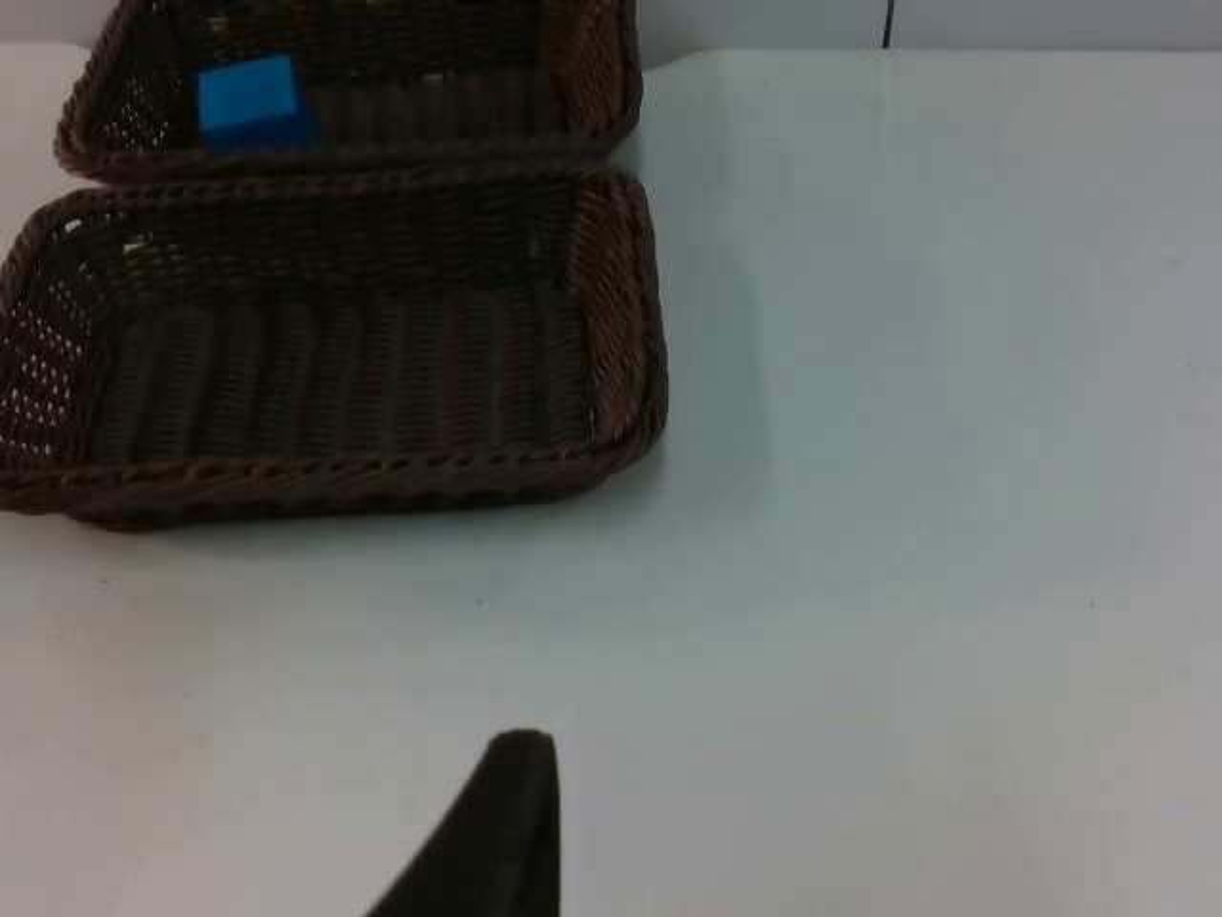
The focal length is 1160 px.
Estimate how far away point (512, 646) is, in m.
0.46
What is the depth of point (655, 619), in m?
0.47
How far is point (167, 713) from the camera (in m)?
0.45
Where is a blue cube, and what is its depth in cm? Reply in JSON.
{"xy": [251, 100], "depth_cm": 60.0}
